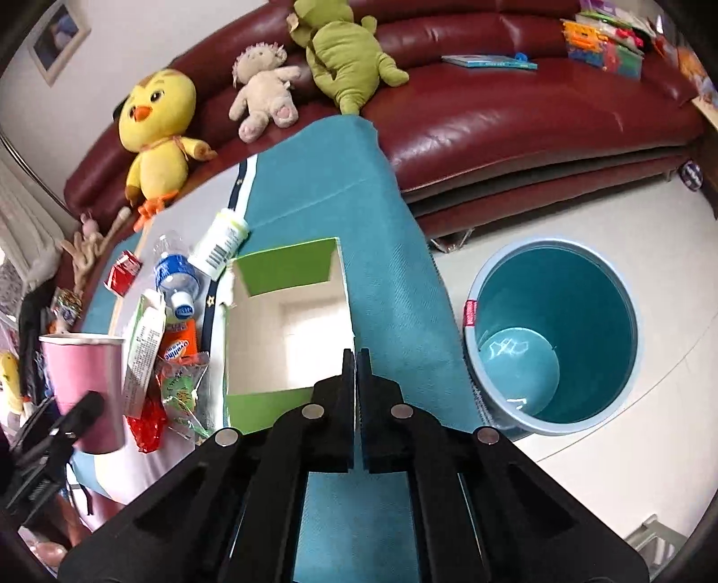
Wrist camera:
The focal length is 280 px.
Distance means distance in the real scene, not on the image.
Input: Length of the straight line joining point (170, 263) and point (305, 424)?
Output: 34.1 cm
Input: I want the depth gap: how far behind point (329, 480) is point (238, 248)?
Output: 17.5 cm
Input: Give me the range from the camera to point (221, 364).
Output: 27.1 cm
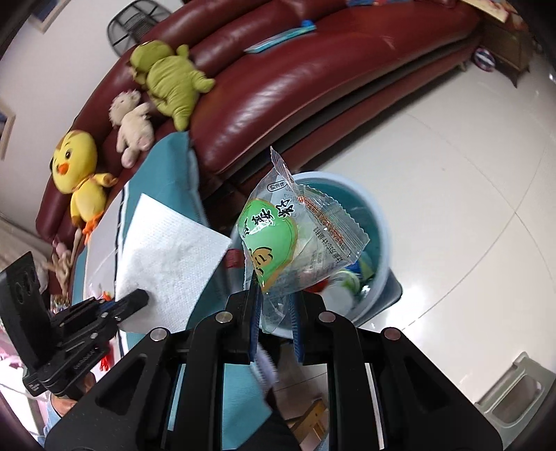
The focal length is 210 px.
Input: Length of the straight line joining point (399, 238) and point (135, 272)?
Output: 68.2 cm
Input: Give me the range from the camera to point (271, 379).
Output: 22.2 cm
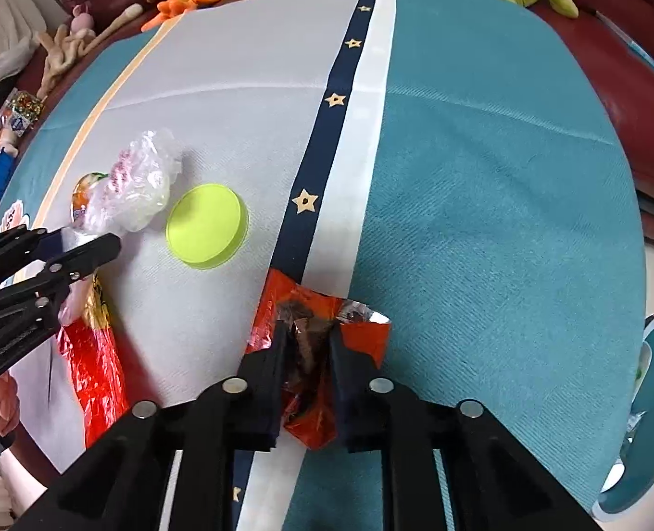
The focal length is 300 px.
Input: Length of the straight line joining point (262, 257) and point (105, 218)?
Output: 10.4 cm
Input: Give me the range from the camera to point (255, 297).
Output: 16.1 cm
